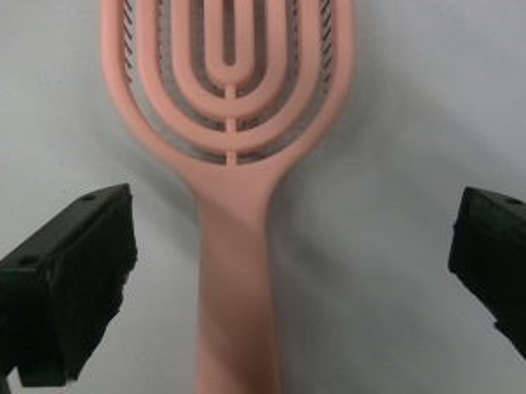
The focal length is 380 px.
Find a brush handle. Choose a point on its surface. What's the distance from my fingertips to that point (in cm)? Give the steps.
Where the fingertips would meet: at (283, 206), depth ≈ 11.2 cm
Brush handle: at (237, 370), depth ≈ 10.8 cm
Forward = object depth - fingertip depth = 10.8 - 11.2 = -0.4 cm
Right of the fingertips ≈ -1.3 cm
Down from the fingertips ≈ 4.7 cm
Distance = sqrt(forward^2 + right^2 + down^2) = sqrt((-0.4)^2 + (-1.3)^2 + 4.7^2) = 4.9 cm
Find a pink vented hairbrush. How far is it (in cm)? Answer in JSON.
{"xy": [227, 49], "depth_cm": 11.6}
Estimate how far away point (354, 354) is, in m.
0.13
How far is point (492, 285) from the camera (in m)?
0.08
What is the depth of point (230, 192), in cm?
11.5
